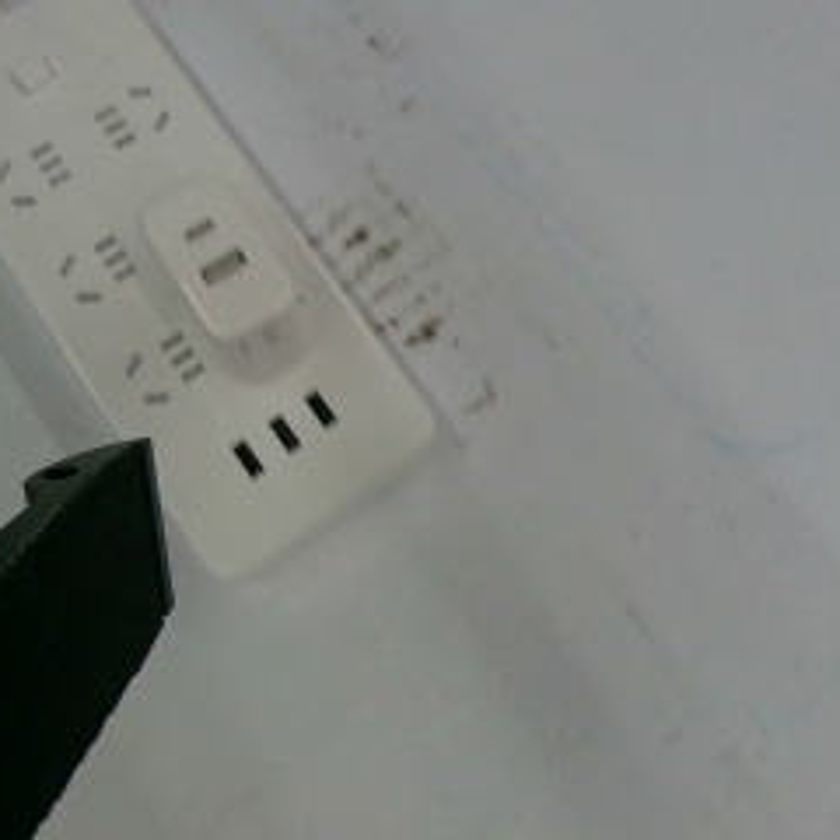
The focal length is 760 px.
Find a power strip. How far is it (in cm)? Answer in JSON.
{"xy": [138, 264], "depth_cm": 25.3}
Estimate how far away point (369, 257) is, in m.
0.289
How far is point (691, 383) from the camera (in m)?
0.288
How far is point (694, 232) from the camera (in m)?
0.301
